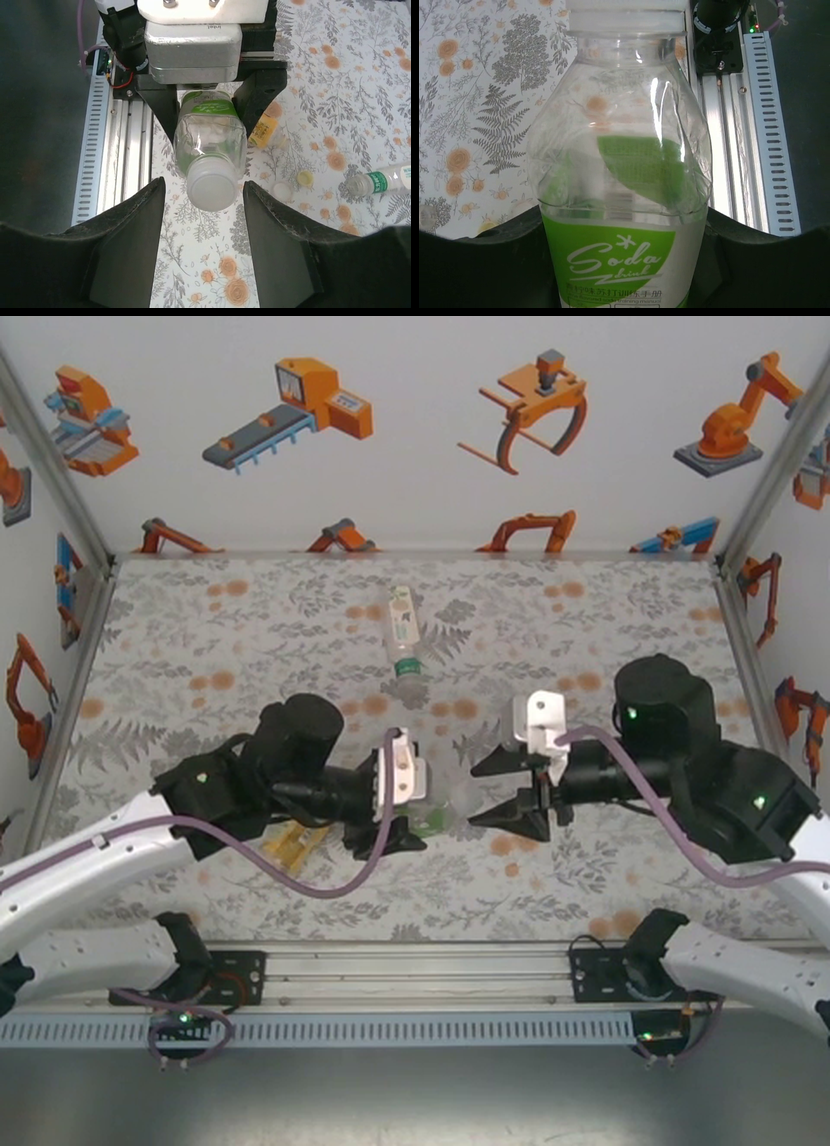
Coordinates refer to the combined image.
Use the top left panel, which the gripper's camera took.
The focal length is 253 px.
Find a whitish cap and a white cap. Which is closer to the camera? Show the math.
Whitish cap: at (212, 192), depth ≈ 15.2 cm
White cap: at (281, 189), depth ≈ 49.3 cm
Comparison: 15.2 < 49.3
Answer: whitish cap
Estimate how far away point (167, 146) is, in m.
0.501
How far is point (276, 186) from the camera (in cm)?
49.4
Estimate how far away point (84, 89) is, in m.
0.527
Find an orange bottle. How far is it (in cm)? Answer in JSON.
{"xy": [263, 132], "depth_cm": 46.8}
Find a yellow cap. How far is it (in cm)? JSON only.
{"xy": [305, 177], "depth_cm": 50.6}
